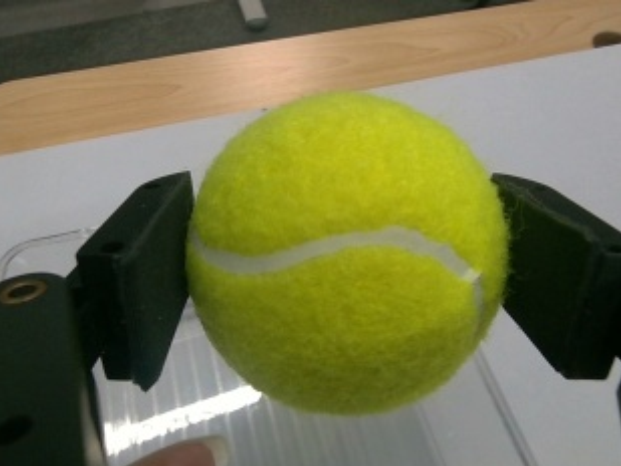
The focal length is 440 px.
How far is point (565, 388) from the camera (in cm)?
21.7
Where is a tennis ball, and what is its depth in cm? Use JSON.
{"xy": [348, 236], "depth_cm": 7.8}
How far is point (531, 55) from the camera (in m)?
0.388
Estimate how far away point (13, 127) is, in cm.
30.9
